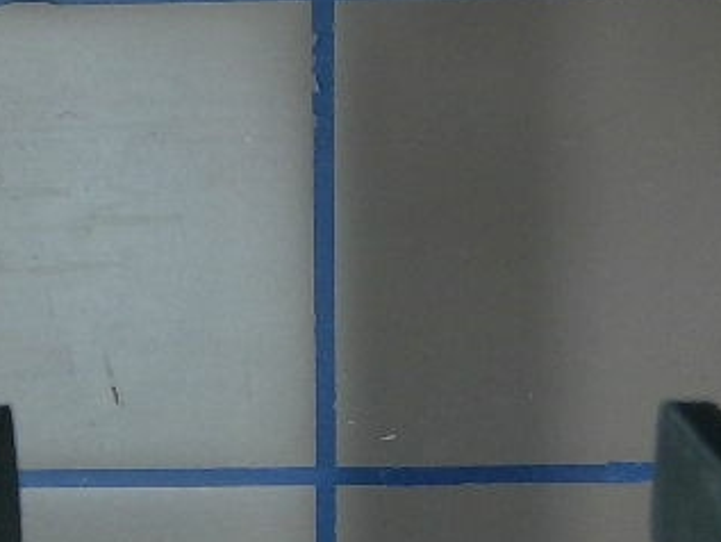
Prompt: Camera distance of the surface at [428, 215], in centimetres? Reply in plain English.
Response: The z-distance from the camera to the surface at [428, 215] is 50.0 centimetres.

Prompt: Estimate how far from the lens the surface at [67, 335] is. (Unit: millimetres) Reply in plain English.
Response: In camera coordinates, the surface at [67, 335] has a depth of 510 millimetres.

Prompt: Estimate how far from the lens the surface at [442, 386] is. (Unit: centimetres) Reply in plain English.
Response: From the viewpoint of this photo, the surface at [442, 386] is 52.8 centimetres away.

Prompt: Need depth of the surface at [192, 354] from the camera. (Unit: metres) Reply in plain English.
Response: The estimated depth of the surface at [192, 354] from the camera is 0.516 metres.

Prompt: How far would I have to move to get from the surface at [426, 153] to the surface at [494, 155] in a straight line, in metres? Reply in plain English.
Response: From the surface at [426, 153] to the surface at [494, 155] it is 0.031 metres.

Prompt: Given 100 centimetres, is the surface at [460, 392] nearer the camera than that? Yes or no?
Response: yes

